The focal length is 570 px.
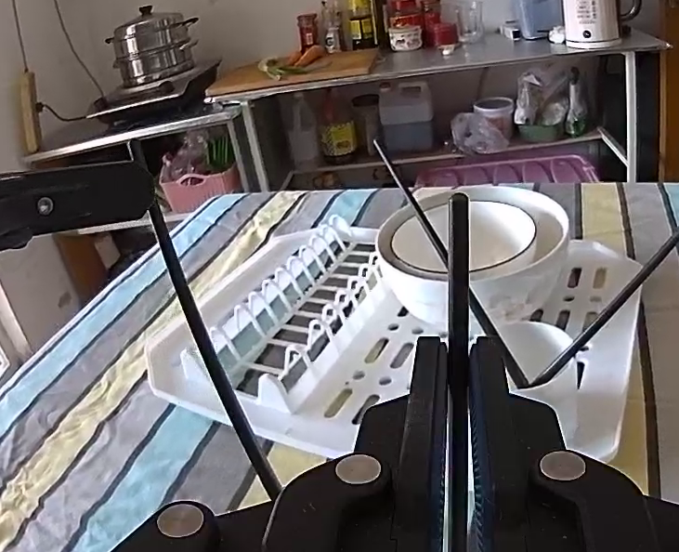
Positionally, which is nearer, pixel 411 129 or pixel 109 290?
pixel 109 290

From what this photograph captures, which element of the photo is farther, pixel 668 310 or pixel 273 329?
pixel 273 329

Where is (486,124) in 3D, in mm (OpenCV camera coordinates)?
(432, -450, 1625)

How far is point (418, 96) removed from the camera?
163.9 cm

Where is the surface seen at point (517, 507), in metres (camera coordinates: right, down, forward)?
(0.024, 0.034, 0.074)

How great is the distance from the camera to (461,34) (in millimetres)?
1547

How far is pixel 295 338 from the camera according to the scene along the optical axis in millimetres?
495

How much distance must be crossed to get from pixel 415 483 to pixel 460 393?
3.5 cm

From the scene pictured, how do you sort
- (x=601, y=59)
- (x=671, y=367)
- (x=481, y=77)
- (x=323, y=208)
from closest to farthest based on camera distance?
(x=671, y=367) < (x=323, y=208) < (x=601, y=59) < (x=481, y=77)

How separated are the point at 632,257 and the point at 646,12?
126.6 centimetres

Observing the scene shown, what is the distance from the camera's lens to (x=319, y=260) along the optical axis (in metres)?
0.574

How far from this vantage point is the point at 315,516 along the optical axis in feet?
0.239

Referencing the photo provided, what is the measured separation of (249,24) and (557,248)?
1.623 meters

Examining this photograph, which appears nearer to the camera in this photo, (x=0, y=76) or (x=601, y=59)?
(x=0, y=76)

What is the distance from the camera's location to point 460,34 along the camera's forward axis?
154.7cm

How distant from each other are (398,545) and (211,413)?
36.8cm

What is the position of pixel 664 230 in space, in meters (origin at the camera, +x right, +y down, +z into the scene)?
(0.331, -0.042, 0.518)

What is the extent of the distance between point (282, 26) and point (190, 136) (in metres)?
0.505

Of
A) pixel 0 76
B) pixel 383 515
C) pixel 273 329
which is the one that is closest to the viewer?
pixel 383 515

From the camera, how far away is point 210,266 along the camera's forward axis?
0.659 metres

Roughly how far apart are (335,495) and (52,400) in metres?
0.503

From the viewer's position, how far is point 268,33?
5.694ft

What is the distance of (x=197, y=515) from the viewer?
0.245ft
